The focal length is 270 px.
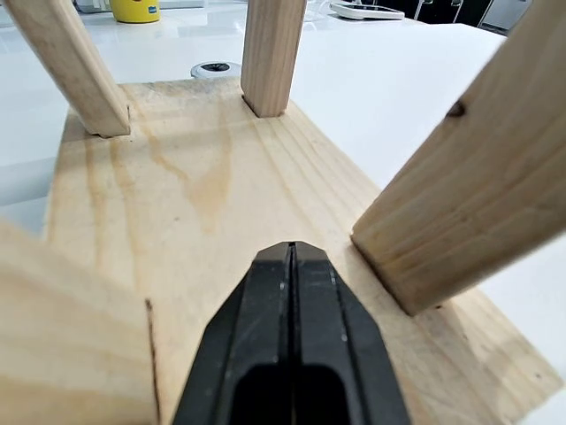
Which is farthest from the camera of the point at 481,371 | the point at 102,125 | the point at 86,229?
the point at 102,125

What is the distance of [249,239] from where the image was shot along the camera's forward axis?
116 millimetres

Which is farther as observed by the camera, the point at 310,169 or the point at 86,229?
the point at 310,169

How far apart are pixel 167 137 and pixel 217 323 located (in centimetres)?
13.8

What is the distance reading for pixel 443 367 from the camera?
0.280 ft

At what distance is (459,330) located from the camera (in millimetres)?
93

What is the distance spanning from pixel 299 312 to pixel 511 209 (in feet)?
0.205

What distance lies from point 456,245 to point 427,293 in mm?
20

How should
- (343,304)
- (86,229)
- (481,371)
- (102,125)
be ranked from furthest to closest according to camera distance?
(102,125) > (86,229) > (481,371) > (343,304)

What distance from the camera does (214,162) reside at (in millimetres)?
150

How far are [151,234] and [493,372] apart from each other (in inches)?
5.25

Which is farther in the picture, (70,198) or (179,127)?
(179,127)

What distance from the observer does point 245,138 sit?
0.556 ft

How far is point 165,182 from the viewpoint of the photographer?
0.442ft

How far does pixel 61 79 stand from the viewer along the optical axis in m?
0.129

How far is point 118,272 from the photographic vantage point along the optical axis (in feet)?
0.329

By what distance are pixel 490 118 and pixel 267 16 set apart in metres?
0.153

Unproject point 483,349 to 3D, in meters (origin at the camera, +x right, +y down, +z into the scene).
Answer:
(0.065, 0.039, 0.089)

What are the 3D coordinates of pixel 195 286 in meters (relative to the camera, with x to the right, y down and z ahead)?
(-0.034, 0.020, 0.099)

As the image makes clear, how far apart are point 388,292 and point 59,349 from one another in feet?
0.326

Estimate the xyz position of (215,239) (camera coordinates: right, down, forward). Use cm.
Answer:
(-3.1, 0.3, 11.5)

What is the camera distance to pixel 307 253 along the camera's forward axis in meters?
0.085
